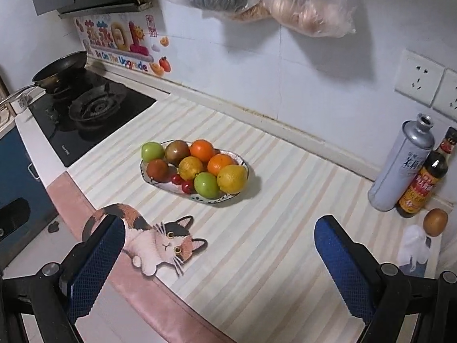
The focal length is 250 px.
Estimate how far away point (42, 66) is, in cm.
109.3
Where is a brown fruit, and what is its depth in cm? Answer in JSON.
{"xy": [177, 150], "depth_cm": 59.6}
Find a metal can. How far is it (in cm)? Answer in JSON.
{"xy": [414, 144], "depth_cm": 34.2}
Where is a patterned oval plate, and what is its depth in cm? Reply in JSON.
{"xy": [168, 186], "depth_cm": 58.4}
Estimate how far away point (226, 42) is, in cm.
60.2
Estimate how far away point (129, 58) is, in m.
0.971
